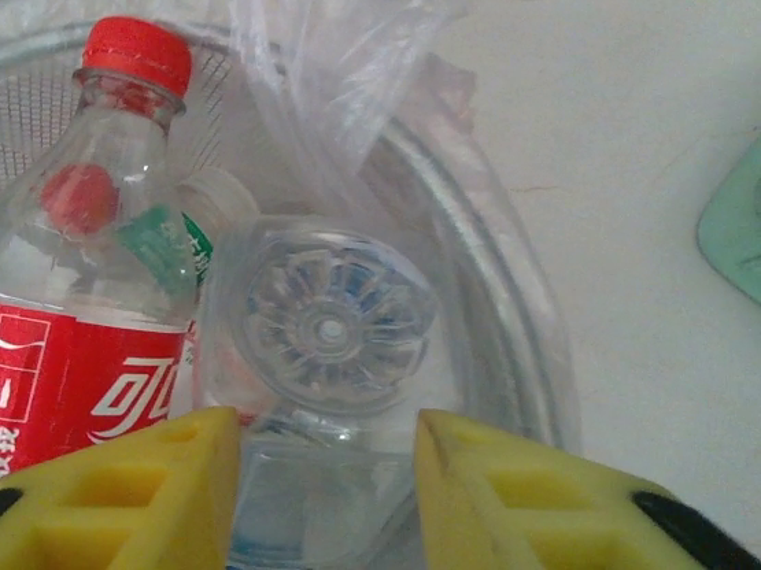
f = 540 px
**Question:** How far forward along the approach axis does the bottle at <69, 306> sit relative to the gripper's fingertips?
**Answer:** Around 4.0 cm.

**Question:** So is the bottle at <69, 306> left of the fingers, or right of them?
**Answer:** Left.

